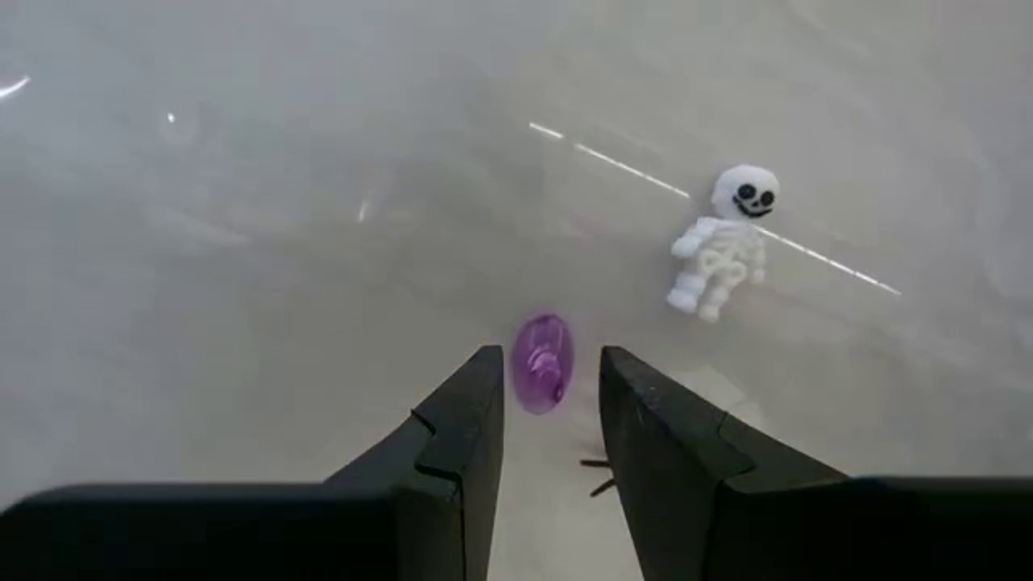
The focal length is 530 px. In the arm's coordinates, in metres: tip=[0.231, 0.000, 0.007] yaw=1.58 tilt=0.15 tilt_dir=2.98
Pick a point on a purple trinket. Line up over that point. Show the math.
Purple trinket: at (543, 359)
Going straight down, the gripper lands at: (557, 354)
Error right in the picture ≈ -0.003 m
Error up in the picture ≈ -0.001 m
Picture right, in the arm's axes = (cos(yaw), sin(yaw)) = (cos(1.58), sin(1.58)) = (-0.009, 1.000)
Picture up, in the arm's axes = (-sin(yaw), cos(yaw)) = (-1.000, -0.009)
Move = error right × picture right + error up × picture up = -0.003 × (-0.009, 1.000) + (-0.001) × (-1.000, -0.009) = (0.001, -0.003) m
Target = tip + move = (0.231, 0.000) + (0.001, -0.003) = (0.232, -0.003) m
Distance to move = √(0.001² + (-0.003)²) = 0.003 m
Already lined up (within 0.02 m)? 0.003 < 0.02, so yes
